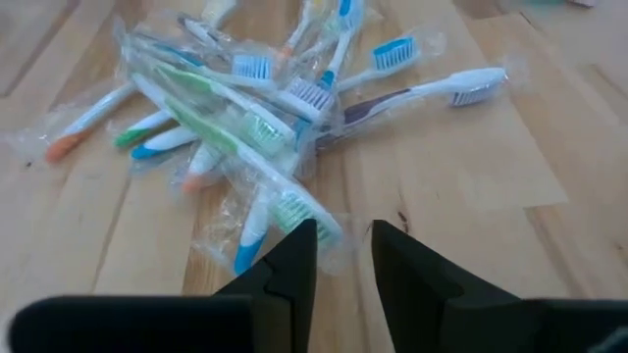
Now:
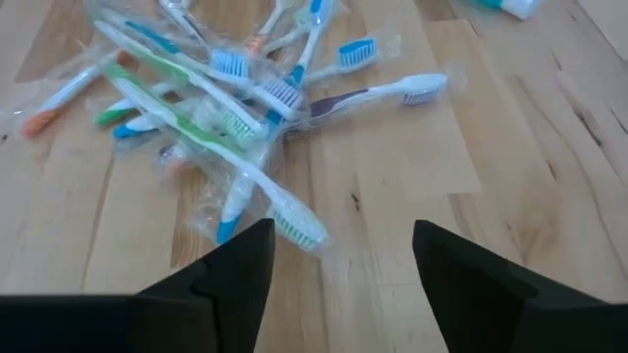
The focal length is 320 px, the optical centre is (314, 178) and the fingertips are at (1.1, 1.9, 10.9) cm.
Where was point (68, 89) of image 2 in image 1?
[92, 112]
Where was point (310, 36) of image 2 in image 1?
[340, 40]
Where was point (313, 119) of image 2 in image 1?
[347, 126]
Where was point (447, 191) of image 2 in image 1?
[523, 204]
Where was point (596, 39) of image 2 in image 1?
out of view
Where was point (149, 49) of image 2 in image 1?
[173, 65]
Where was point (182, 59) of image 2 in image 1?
[205, 71]
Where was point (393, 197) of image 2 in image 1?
[452, 213]
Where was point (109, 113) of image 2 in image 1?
[129, 133]
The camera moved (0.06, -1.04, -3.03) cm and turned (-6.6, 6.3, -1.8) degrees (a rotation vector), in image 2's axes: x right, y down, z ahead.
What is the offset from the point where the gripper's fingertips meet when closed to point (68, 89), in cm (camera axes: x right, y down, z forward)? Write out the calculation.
In image 1: (92, 112)
Lens distortion: small
Corrected for the turn = (92, 112) rotated by (6.6, -6.3, 1.8) degrees = (29, 56)
Disparity in x = 29 - 68 = -39 px
Pixels from centre = 29 - 314 = -285 px
Depth = (focal length · move right - pixels from centre · move ahead) / disparity = (320 · 0.06 - (-285) · (-3.03)) / (-39) = (19.2 - 863.55) / (-39) = -844.35 / (-39) = 21.7 cm
Right of the camera ≈ -16.9 cm
Down from the camera ≈ -6.1 cm
Offset = (right, down, depth) - fingertips = (-16.9, -6.1, 21.7) - (1.1, 1.9, 10.9) = (-18.0, -8.0, 10.8) cm
If I closed now, would that point be between the fingertips? no
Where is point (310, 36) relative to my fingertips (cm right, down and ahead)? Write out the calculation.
In image 1: (340, 40)
Lens distortion: small
Corrected for the turn = (340, 40) rotated by (6.6, -6.3, 1.8) degrees = (310, -5)
Disparity in y = -5 - 36 = -41 px
Pixels from centre = -5 - 178 = -183 px
Depth = (focal length · move down - pixels from centre · move ahead) / disparity = (320 · (-1.04) - (-183) · (-3.03)) / (-41) = (-332.8 - 554.49) / (-41) = -887.29 / (-41) = 21.6 cm
Right of the camera = (x - centre x) · depth / focal length = (310 - 314) · 21.6 / 320 = -0.3 cm
Down from the camera = (y - centre y) · depth / focal length = (36 - 178) · 21.6 / 320 = -9.6 cm
Offset = (right, down, depth) - fingertips = (-0.3, -9.6, 21.6) - (1.1, 1.9, 10.9) = (-1.4, -11.5, 10.7) cm
If I closed now, would that point be between the fingertips? no
